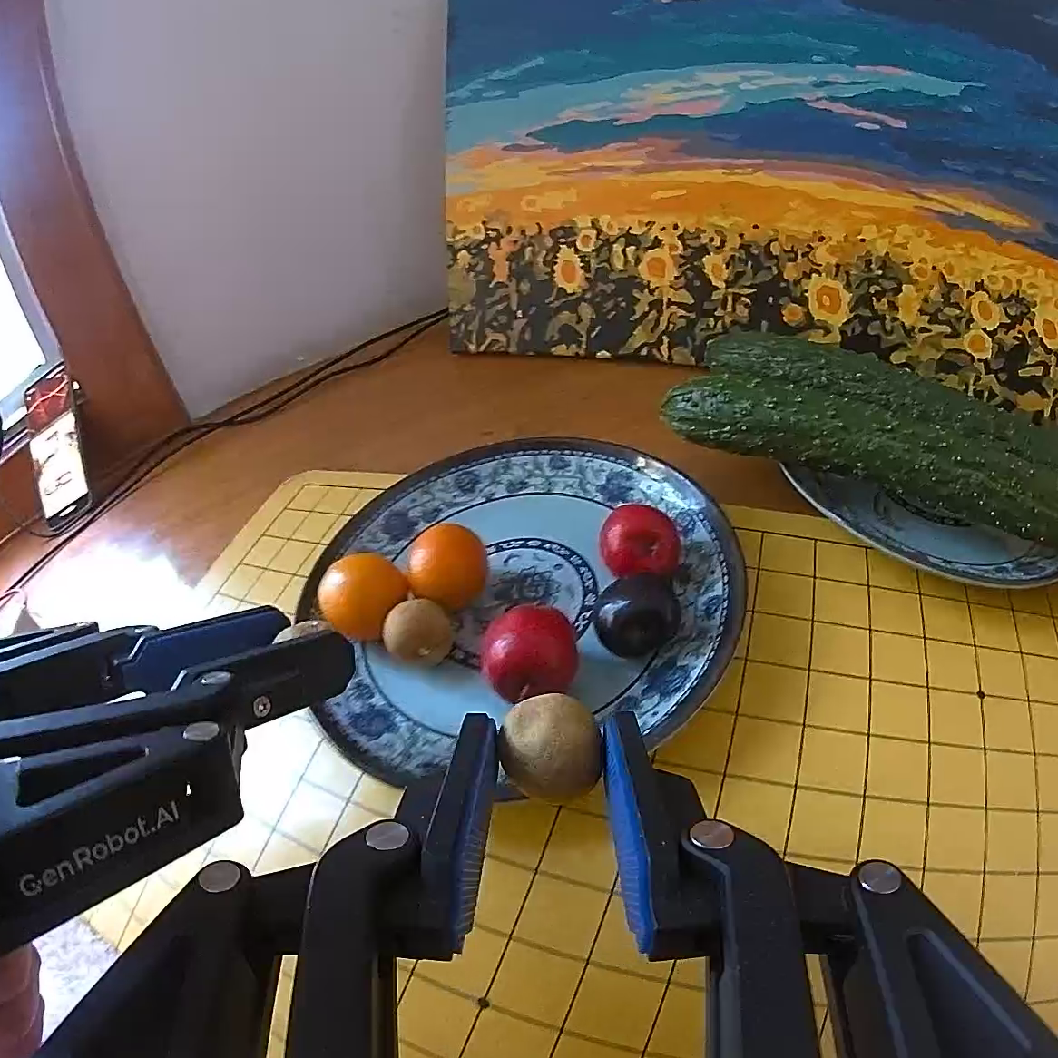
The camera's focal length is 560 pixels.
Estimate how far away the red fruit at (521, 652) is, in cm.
17.1
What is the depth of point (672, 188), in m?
0.28
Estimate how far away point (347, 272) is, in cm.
42.2
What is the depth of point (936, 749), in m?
0.15
